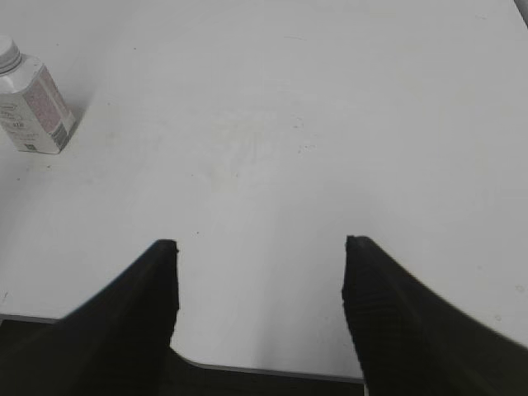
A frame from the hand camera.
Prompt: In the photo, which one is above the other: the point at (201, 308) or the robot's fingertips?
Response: the robot's fingertips

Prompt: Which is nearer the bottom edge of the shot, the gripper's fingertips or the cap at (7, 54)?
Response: the gripper's fingertips

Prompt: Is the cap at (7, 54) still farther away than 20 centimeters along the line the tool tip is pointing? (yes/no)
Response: yes

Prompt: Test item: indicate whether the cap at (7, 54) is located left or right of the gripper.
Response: left

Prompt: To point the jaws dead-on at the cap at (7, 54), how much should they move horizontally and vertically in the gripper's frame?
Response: 22.0 centimeters left, 2.7 centimeters up

